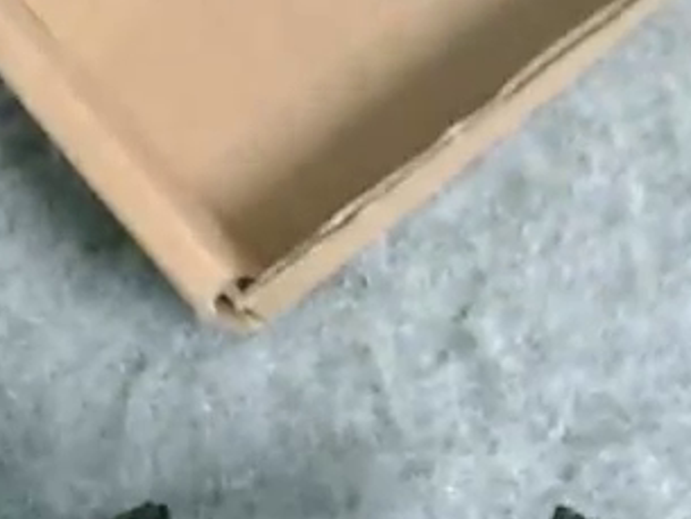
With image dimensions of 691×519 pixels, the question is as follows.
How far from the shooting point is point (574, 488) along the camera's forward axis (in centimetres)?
15.6

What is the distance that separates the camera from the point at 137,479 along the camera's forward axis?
0.522 feet

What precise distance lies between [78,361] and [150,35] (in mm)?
55

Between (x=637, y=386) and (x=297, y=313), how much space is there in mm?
53

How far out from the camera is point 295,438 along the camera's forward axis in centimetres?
15.9

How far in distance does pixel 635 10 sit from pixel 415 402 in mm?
63

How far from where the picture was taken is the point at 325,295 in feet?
0.533

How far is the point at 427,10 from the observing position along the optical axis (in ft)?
0.545

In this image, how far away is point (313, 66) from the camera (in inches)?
6.52

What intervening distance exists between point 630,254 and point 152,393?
0.077 meters

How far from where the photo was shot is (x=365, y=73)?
165 mm

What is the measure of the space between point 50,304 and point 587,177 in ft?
0.287

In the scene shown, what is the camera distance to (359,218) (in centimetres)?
12.6

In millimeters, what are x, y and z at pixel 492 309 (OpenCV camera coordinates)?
(23, 8, 161)

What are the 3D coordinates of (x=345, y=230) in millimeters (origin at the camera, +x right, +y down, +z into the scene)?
(0, -4, 126)

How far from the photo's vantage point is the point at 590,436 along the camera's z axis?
15.7cm

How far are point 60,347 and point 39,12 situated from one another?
0.183 feet

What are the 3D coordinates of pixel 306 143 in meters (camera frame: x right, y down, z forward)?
(-0.006, -0.018, 0.164)
